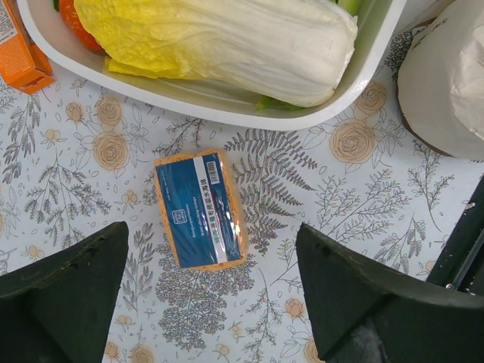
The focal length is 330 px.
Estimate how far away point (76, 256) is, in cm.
10.0
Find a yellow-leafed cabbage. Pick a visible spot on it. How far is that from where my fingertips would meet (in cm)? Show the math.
Where the fingertips would meet: at (209, 230), depth ≈ 14.9 cm
Yellow-leafed cabbage: at (269, 45), depth ≈ 21.0 cm
Ahead = object depth - fingertip depth = 21.0 - 14.9 = 6.1 cm
Right of the fingertips ≈ 3.7 cm
Down from the fingertips ≈ -10.9 cm
Total distance = √(ahead² + right² + down²) = √(6.1² + 3.7² + (-10.9)²) = 13.0 cm
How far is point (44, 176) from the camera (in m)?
0.365
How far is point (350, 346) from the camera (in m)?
0.089
